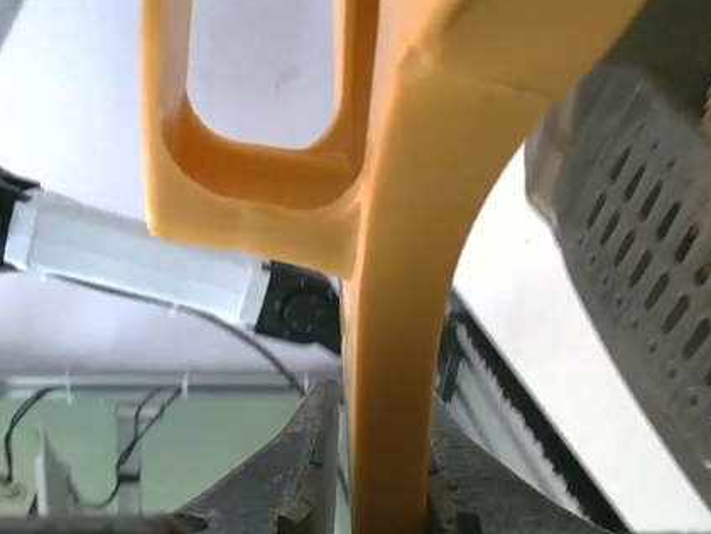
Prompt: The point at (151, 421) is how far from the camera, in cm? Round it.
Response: 92 centimeters.

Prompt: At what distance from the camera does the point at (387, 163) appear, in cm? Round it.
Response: 7 centimeters.

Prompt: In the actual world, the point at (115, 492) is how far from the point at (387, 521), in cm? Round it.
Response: 98 centimeters.

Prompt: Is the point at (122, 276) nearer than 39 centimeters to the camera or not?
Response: No.

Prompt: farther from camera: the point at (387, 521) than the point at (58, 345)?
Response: No.

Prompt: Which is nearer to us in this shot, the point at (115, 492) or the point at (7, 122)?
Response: The point at (7, 122).

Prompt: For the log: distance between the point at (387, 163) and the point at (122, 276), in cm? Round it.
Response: 49 centimeters.

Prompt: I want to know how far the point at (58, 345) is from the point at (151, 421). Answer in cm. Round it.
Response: 16 centimeters.

